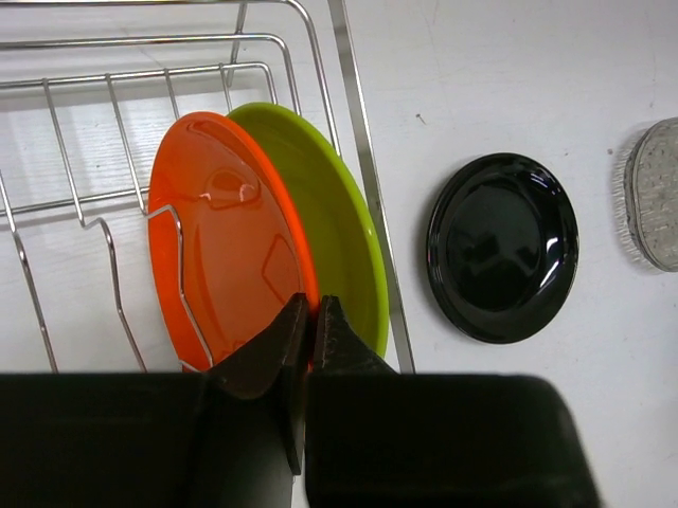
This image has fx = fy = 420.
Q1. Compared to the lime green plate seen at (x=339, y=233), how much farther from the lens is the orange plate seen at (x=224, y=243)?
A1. Estimated 4.0 centimeters.

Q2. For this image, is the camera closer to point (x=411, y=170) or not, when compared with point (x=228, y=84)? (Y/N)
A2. N

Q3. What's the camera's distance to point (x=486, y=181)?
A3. The camera is 31.9 centimeters from point (x=486, y=181).

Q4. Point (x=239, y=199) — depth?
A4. The depth is 18.1 centimeters.

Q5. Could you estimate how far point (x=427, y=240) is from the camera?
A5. Maybe 30.2 centimeters.

